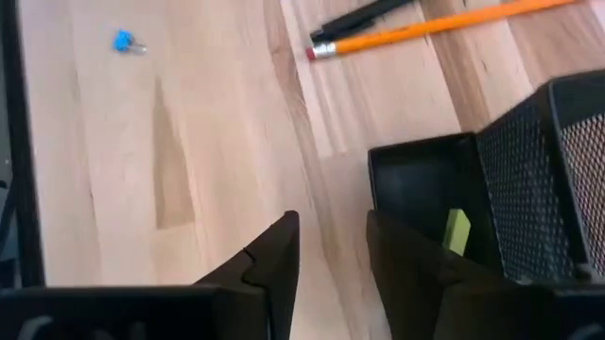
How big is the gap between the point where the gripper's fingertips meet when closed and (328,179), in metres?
0.088

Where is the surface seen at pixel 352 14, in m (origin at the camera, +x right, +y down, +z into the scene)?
(0.028, -0.102, 0.200)

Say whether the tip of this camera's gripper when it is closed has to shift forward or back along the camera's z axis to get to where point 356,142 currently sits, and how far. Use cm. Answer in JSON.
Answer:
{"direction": "forward", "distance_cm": 8.6}

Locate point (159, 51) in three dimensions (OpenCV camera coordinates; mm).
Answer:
(-114, -91, 233)

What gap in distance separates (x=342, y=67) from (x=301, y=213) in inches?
3.93

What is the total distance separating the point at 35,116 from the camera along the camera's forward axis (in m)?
0.251

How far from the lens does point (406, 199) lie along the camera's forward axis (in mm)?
185

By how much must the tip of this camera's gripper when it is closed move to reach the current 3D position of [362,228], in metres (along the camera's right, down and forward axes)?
(0.023, 0.017, 0.080)

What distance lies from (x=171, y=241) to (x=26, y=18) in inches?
9.45

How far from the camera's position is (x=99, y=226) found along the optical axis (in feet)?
0.748

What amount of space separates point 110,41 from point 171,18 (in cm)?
5.7

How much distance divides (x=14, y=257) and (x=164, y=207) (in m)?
0.131

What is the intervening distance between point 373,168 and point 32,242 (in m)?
0.266

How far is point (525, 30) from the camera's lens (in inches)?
7.14

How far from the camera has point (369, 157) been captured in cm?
18.9

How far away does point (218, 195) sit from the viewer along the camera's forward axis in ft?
0.692

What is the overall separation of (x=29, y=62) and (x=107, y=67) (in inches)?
3.14

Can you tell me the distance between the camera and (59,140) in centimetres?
24.4

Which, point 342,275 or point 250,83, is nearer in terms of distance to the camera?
point 342,275

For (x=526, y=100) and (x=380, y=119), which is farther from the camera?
(x=380, y=119)

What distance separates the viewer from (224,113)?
216 mm

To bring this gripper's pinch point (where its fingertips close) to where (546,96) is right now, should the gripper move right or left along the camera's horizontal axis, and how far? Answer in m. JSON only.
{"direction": "right", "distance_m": 0.059}

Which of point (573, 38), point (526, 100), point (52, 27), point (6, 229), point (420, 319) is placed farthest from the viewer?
point (52, 27)

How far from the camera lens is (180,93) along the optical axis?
0.740 ft

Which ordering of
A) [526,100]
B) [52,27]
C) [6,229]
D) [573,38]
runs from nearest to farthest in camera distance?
1. [526,100]
2. [573,38]
3. [6,229]
4. [52,27]

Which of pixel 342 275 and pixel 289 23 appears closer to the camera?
pixel 342 275

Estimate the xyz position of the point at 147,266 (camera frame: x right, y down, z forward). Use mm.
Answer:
(-114, 68, 216)
